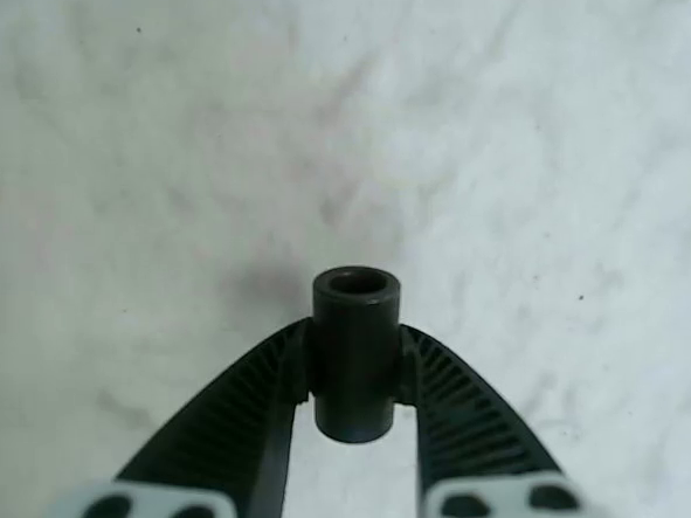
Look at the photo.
Which has the lower depth value, the surface at (x=177, y=168) or the black sleeve located at (x=356, y=319)? Answer in a sentence. When the surface at (x=177, y=168) and the black sleeve located at (x=356, y=319) are compared by distance to the camera, the closer is the black sleeve located at (x=356, y=319).
Out of the surface at (x=228, y=479) and the surface at (x=602, y=48), which is closer in? Answer in a sentence. Between the surface at (x=228, y=479) and the surface at (x=602, y=48), the lens is nearest to the surface at (x=228, y=479).
please estimate depth for the surface at (x=413, y=240)
Answer in a sentence. In camera coordinates, the surface at (x=413, y=240) has a depth of 145 mm.
Say the depth of the surface at (x=498, y=20). Answer in a sentence. In camera coordinates, the surface at (x=498, y=20) has a depth of 140 mm.
From where this photo was taken, how far away is the surface at (x=101, y=448)? Answer in a sentence. The distance between the lens and the surface at (x=101, y=448) is 144 mm.
How far does the black sleeve located at (x=356, y=319) sit from the surface at (x=228, y=479)? Answer in a sentence. The black sleeve located at (x=356, y=319) lies at a distance from the surface at (x=228, y=479) of about 43 mm.
Along the viewing direction, how far away is the surface at (x=612, y=135)? Answer in a sentence. From the viewpoint of this photo, the surface at (x=612, y=135) is 146 mm away.
